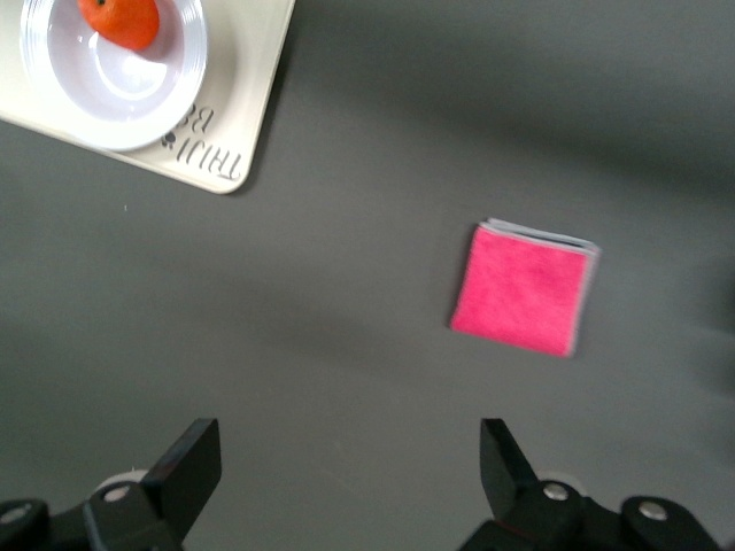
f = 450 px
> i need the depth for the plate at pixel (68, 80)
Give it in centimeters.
51.7
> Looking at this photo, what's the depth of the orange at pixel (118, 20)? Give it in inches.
17.5
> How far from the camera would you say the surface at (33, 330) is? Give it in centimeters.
57.3
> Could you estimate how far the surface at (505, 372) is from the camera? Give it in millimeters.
480
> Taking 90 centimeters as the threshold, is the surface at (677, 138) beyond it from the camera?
No
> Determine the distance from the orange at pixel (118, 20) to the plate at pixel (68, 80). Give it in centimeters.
12.7
